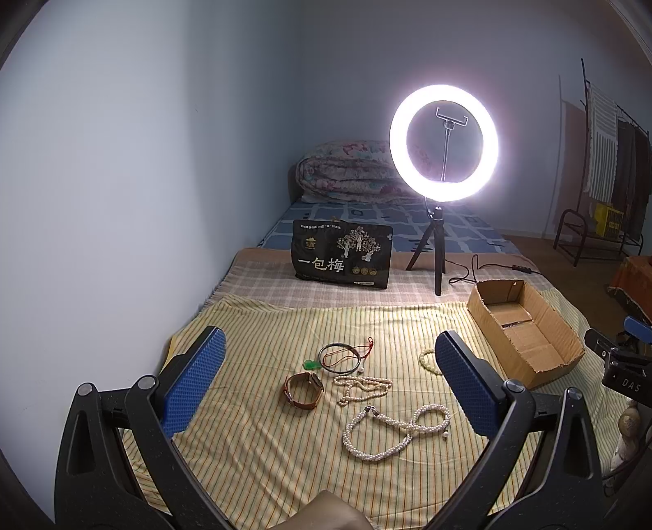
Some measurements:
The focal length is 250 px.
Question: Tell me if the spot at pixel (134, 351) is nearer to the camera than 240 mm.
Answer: No.

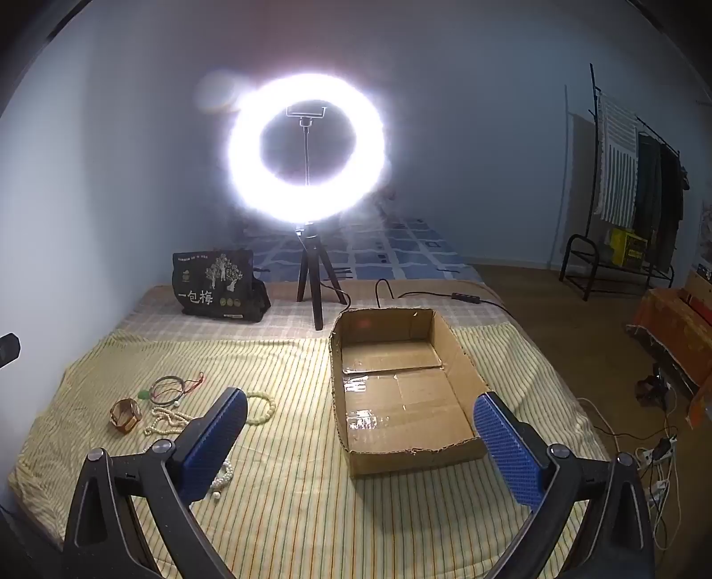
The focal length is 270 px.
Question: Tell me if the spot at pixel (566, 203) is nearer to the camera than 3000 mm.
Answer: Yes.

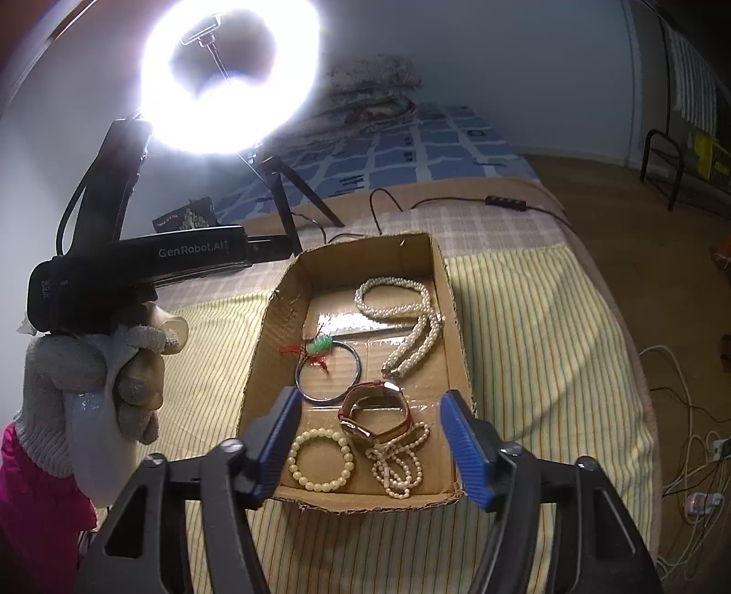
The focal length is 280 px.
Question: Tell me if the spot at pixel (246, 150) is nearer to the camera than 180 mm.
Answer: No.

